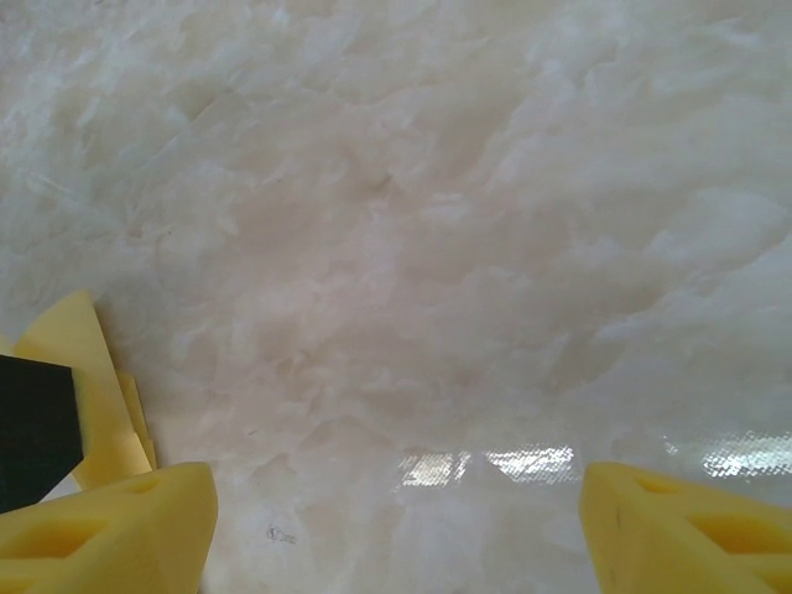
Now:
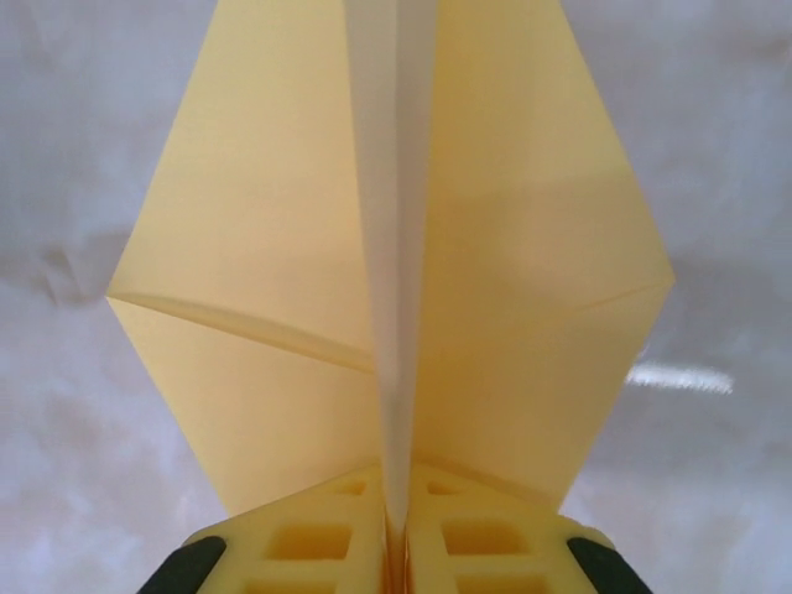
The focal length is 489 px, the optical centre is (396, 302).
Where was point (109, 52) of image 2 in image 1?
[48, 285]
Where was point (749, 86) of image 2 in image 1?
[362, 204]
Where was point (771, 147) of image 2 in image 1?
[379, 237]
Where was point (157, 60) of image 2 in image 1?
[68, 283]
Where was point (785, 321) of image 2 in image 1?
[401, 349]
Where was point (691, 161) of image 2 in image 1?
[334, 259]
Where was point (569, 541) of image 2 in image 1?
on the gripper
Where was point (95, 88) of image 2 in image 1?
[40, 306]
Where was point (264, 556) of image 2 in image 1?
on the gripper
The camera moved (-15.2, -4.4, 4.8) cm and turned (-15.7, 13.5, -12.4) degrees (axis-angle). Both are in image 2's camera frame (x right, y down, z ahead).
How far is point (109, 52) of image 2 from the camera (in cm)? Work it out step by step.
Same point in image 1: (48, 285)
Lens distortion: small
Without the rotation = (48, 285) rotated by (15.7, -13.5, 12.4) degrees = (-174, 6)
Shift in x = -174 − 109 = -283 px
Pixels from centre = -174 − 396 = -570 px
Depth = (focal length × move right − pixels from centre × move ahead) ÷ shift = (489 × (-15.2) − (-570) × 4.8) ÷ (-283) = (-7432.8 − (-2736)) ÷ (-283) = -4696.8 ÷ (-283) = 16.6 cm
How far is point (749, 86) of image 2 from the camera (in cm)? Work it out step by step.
Same point in image 1: (362, 204)
Lens distortion: small
Without the rotation = (362, 204) rotated by (15.7, -13.5, 12.4) degrees = (274, 25)
Shift in x = 274 − 749 = -475 px
Pixels from centre = 274 − 396 = -122 px
Depth = (focal length × move right − pixels from centre × move ahead) ÷ shift = (489 × (-15.2) − (-122) × 4.8) ÷ (-475) = (-7432.8 − (-585.6)) ÷ (-475) = -6847.2 ÷ (-475) = 14.4 cm
